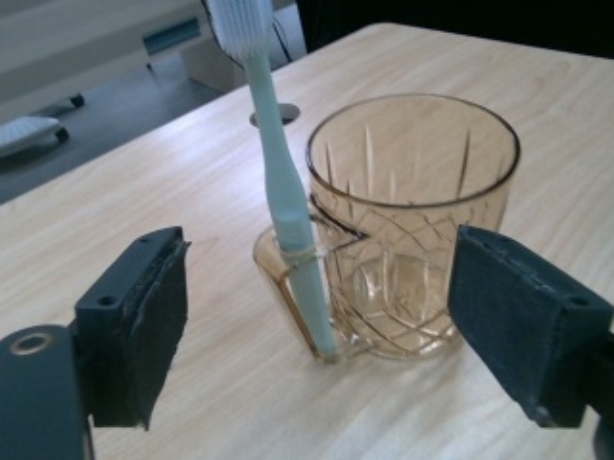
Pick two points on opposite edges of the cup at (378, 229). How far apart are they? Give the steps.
Actual size ≈ 13.1 cm
Opposite edges: (333, 359), (427, 94)
Size in pixels = √((427 − 333)² + (359 − 94)²) = 281 px
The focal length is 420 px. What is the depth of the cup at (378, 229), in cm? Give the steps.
Distance from the camera = focal length × actual size / size in pixels = 420 × 13.1 / 281 = 19.6 cm
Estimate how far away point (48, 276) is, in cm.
29.1
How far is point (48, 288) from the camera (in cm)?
28.2
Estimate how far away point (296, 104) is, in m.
0.42
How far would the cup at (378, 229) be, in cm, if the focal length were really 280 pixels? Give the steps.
Distance from the camera = focal length × actual size / size in pixels = 280 × 13.1 / 281 = 13.1 cm
